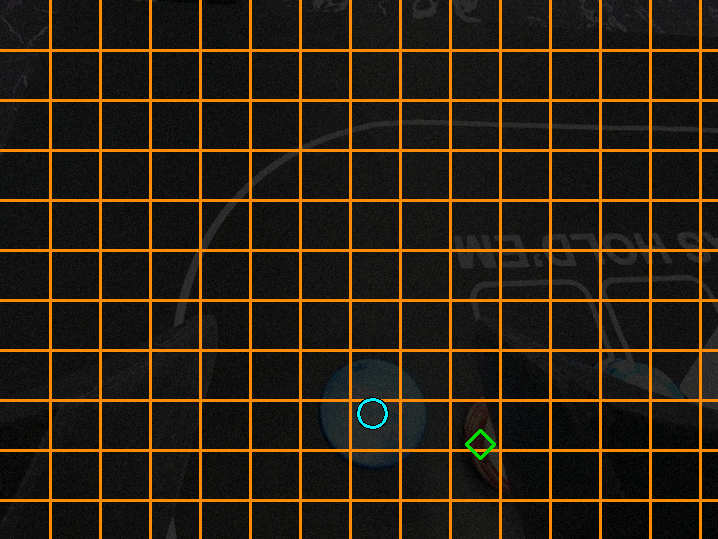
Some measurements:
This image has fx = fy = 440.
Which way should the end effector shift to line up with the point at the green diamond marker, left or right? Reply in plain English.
Should be right.

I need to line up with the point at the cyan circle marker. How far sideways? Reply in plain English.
It's 1.2 cm right.

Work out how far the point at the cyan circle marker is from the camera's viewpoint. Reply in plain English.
Estimated at 19.8 cm.

